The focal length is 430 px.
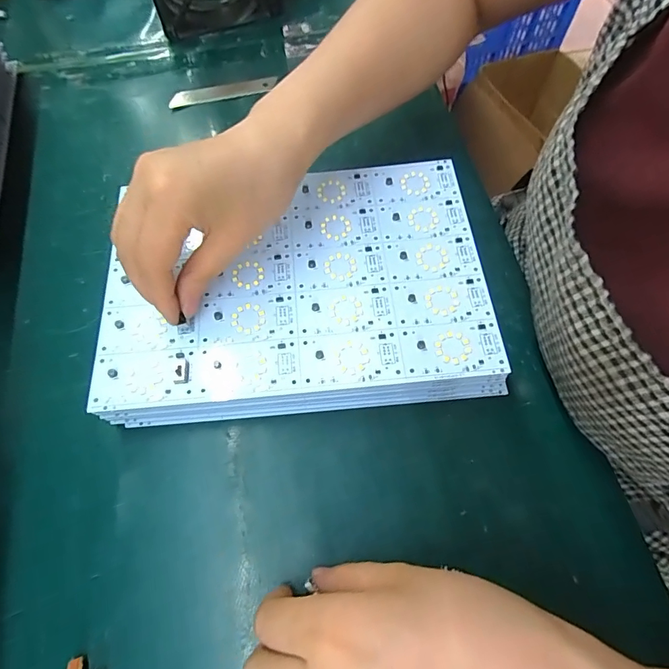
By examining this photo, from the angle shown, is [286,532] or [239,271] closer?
[286,532]

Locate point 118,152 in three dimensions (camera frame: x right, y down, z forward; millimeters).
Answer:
(-186, -156, 368)

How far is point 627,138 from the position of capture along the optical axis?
178 mm

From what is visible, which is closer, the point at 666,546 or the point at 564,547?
the point at 564,547

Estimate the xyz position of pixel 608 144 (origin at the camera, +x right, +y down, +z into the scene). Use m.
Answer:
(0.117, -0.081, 0.183)

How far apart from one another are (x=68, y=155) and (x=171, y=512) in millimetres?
313

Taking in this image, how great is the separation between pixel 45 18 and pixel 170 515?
51.8cm

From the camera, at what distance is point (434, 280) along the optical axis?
273 mm

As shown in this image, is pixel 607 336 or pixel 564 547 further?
pixel 564 547

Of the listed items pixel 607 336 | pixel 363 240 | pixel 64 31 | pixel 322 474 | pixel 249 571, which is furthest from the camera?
pixel 64 31

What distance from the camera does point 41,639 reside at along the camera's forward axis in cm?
22.0

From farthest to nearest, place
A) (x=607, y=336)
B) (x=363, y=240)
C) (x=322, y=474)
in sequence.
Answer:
(x=363, y=240)
(x=322, y=474)
(x=607, y=336)

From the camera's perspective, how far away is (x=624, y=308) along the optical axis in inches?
6.63

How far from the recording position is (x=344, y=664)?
0.511 feet

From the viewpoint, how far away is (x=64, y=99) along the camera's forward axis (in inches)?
15.43

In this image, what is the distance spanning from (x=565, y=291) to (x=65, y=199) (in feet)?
1.207

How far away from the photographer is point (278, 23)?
0.436 metres

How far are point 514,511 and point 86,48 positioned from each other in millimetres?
551

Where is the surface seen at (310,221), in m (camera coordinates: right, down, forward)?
(-0.017, -0.078, 0.294)

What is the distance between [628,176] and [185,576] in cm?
28.9

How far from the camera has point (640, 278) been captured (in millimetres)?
167

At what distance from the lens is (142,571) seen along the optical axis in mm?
235

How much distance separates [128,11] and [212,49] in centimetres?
11.7
